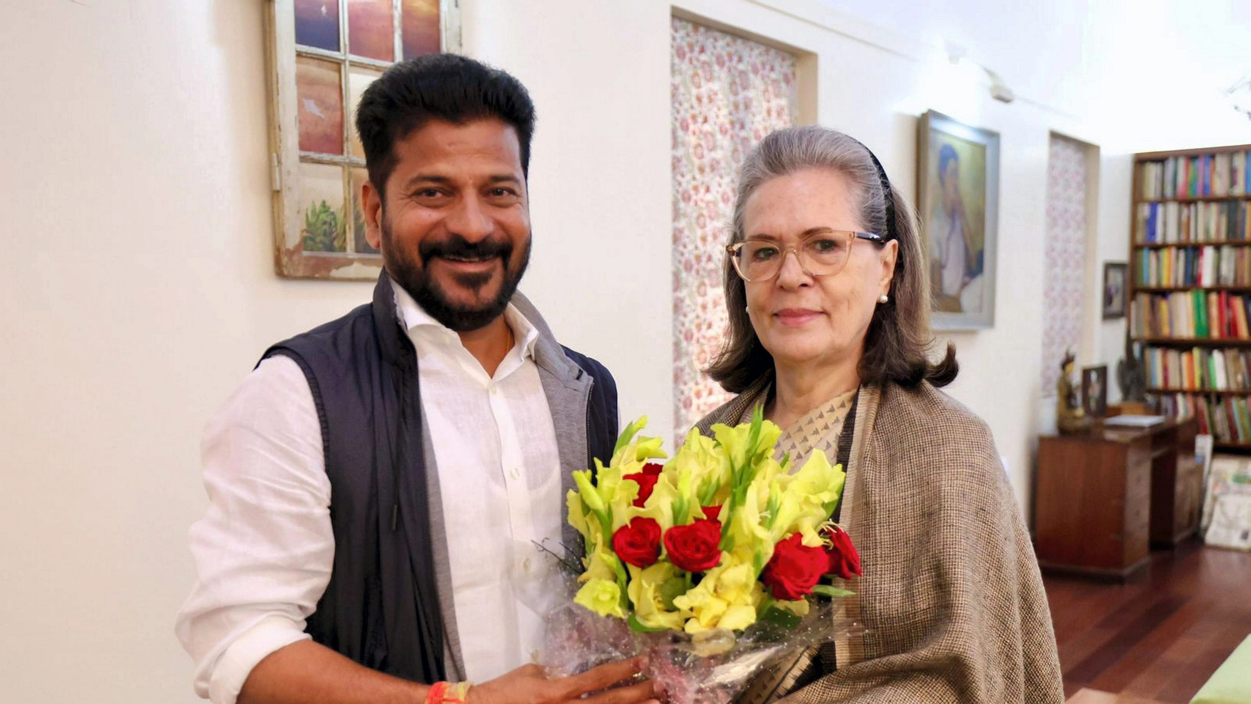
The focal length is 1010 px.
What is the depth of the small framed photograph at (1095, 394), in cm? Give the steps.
Endpoints: (1094, 365), (1094, 417)
True size ≈ 35.3 cm
Size in the image = 417 - 365 = 52 px
Depth = focal length · true size / size in the image = 1010 · 35.3 / 52 = 685.6 cm
